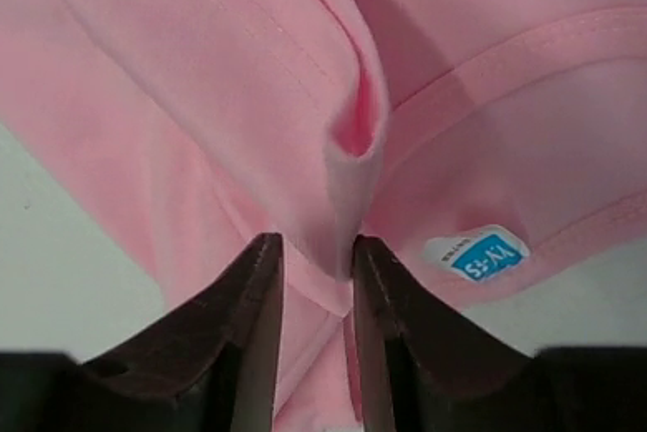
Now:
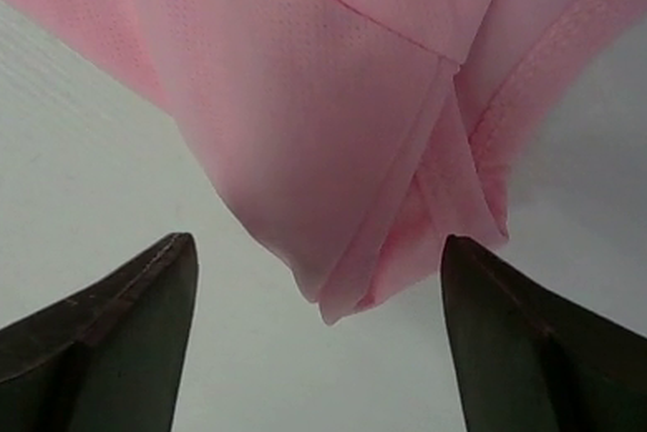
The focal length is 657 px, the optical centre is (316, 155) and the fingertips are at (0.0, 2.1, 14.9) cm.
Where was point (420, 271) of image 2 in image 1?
out of view
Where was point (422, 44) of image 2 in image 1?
[317, 303]
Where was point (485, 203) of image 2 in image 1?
[348, 399]
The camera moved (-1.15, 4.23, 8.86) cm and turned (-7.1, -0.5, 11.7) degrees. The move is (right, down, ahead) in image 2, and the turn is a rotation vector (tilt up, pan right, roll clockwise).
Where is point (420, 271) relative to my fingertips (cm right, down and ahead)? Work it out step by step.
Match in image 1: out of view, so can't triangulate
Depth ≈ 16.3 cm
Right of the camera = (x − centre x) × depth / focal length = (420 − 316) × 16.3 / 657 = 2.6 cm
Down from the camera = (y − centre y) × depth / focal length = (271 − 155) × 16.3 / 657 = 2.9 cm
From the fingertips = (right, down, depth) − fingertips = (2.6, 2.9, 16.3) − (0.0, 2.1, 14.9) = (2.6, 0.8, 1.4) cm
If I closed now, would that point be between the fingertips? maybe
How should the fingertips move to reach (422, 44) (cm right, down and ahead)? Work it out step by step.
Match in image 1: (317, 303)
Lens distortion: small
Corrected for the turn = (317, 303) rotated by (7.1, 0.5, -11.7) degrees = (344, 216)
Shift in y = 216 − 44 = 172 px
Pixels from centre = 216 − 155 = 61 px
Depth = (focal length × move down − pixels from centre × move ahead) / shift = (657 × 4.23 − 61 × 8.86) / 172 = (2779.11 − 540.46) / 172 = 2238.65 / 172 = 13.0 cm
Right of the camera = (x − centre x) × depth / focal length = (422 − 316) × 13.0 / 657 = 2.1 cm
Down from the camera = (y − centre y) × depth / focal length = (44 − 155) × 13.0 / 657 = -2.2 cm
From the fingertips = (right, down, depth) − fingertips = (2.1, -2.2, 13.0) − (0.0, 2.1, 14.9) = (2.1, -4.3, -1.9) cm
If I closed now, would that point be between the fingertips? no
